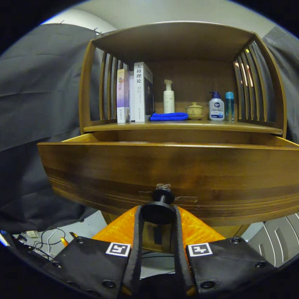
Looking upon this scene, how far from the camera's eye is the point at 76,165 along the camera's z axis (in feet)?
0.600

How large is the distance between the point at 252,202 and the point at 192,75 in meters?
0.643

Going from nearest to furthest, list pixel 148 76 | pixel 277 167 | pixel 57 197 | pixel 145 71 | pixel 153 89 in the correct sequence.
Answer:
pixel 277 167 → pixel 145 71 → pixel 148 76 → pixel 153 89 → pixel 57 197

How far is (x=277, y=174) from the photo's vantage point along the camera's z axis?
0.114 metres

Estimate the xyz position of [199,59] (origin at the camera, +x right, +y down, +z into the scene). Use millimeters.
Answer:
(232, -519, 493)

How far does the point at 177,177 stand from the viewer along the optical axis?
146 millimetres

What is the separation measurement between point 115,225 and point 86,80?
0.425 metres

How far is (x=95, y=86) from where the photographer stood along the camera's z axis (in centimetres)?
87.2

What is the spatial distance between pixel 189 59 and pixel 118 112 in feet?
1.552

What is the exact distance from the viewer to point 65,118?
0.794 m

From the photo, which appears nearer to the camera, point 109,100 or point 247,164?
point 247,164

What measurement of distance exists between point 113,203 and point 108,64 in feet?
1.847

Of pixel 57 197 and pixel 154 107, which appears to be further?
pixel 57 197

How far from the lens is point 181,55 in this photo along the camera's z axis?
18.87 inches

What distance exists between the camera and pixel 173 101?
1.680ft

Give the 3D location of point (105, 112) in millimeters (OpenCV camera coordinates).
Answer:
(-175, -166, 494)

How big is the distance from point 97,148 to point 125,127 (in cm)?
17.1

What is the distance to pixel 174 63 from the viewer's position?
542 mm

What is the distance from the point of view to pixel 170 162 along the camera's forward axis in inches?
5.60

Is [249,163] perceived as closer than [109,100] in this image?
Yes

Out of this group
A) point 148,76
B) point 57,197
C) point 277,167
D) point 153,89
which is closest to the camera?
point 277,167

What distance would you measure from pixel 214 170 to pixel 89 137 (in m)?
0.336

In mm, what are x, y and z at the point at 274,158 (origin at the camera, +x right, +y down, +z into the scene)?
(148, 11, 111)
